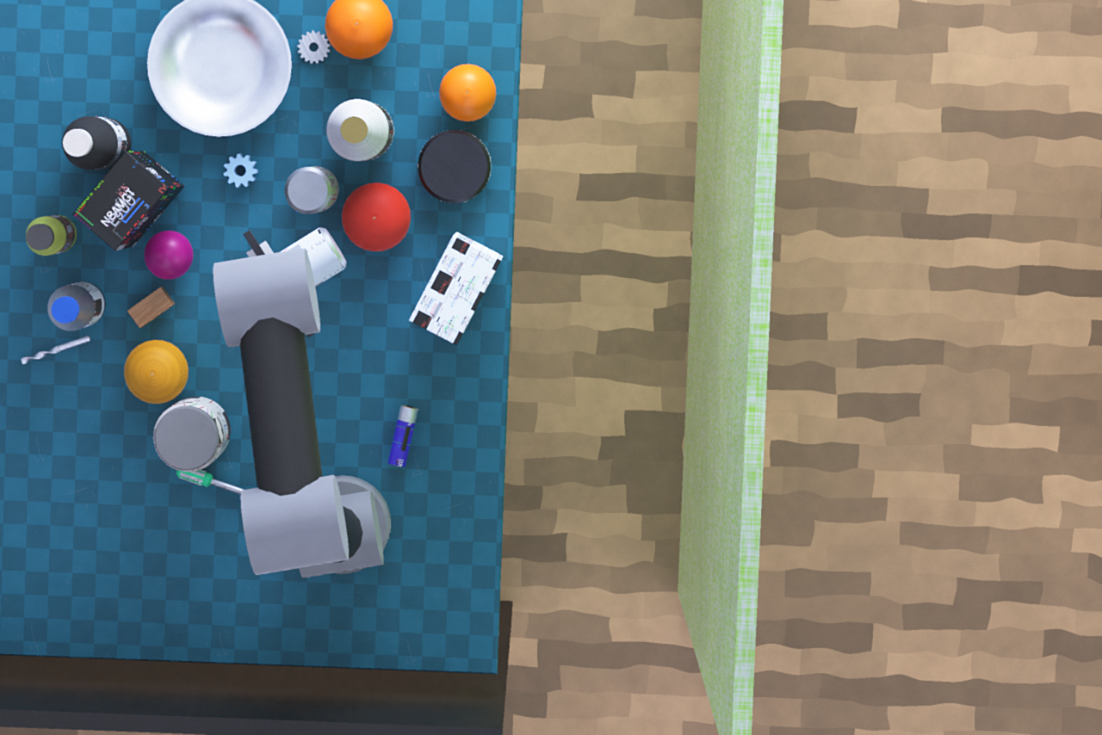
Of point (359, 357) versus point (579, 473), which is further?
point (579, 473)

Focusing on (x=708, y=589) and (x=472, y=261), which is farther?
(x=708, y=589)

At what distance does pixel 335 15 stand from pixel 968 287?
1292mm

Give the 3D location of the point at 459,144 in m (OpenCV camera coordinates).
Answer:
(-0.106, -0.259, 3.735)

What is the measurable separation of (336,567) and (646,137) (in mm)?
1165

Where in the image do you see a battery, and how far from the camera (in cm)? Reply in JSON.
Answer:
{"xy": [403, 435], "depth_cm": 377.2}

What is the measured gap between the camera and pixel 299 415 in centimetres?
320.9

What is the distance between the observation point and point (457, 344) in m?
3.786

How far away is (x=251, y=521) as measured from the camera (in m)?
3.179

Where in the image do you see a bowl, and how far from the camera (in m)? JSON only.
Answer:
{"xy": [219, 65], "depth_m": 3.760}

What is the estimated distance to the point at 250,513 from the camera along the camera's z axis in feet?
10.441

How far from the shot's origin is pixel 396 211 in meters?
3.709

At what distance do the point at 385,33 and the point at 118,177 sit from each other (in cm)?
35.3

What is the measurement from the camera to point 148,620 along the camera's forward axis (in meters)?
3.808

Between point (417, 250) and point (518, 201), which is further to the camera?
point (518, 201)

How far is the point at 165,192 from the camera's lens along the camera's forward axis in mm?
3623

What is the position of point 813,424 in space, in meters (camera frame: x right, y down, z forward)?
(0.378, 0.082, 4.643)

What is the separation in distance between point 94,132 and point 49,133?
0.193 m

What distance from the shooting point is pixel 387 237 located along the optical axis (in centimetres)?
371.3
